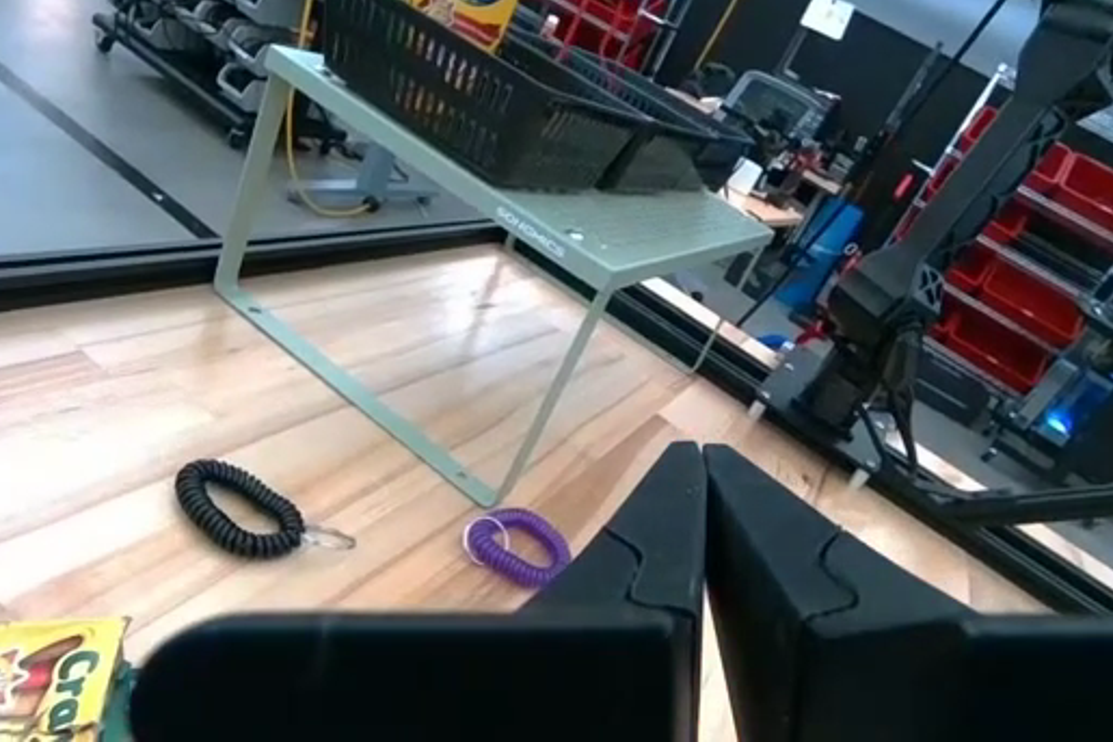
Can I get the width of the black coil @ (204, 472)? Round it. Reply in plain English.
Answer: roughly 0.03 m
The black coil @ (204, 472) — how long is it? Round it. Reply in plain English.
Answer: Looks like 0.06 m.
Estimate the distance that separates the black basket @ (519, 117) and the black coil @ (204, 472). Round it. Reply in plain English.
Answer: Roughly 0.21 m in a straight line.
